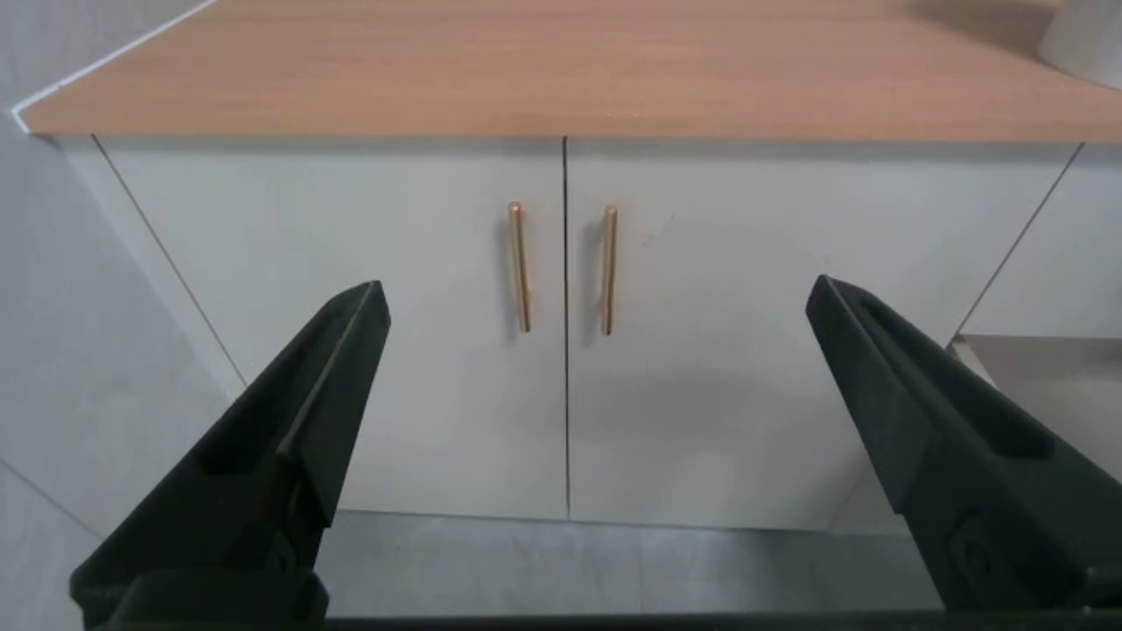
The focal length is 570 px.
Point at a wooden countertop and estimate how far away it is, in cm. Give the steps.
Pixel: (581, 63)
Endpoints: (93, 71), (1054, 71)
Apparent size = 1054 - 93 = 961 px
Actual size ~ 90.0 cm
Distance = focal length * actual size / apparent size = 570 * 90.0 / 961 = 53.4 cm
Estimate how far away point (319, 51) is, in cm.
57.4
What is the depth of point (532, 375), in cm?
69.0
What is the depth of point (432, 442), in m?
0.798
